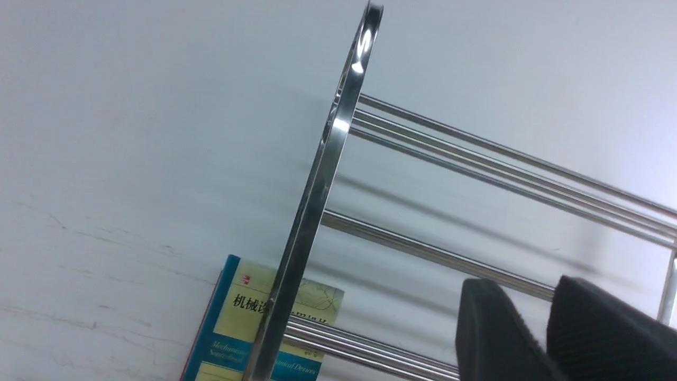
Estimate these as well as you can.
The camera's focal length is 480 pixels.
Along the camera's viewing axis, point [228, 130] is 521 mm out.
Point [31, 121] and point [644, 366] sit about 567 mm from each other.
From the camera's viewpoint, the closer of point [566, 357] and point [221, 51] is point [566, 357].
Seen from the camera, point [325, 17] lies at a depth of 568 mm.
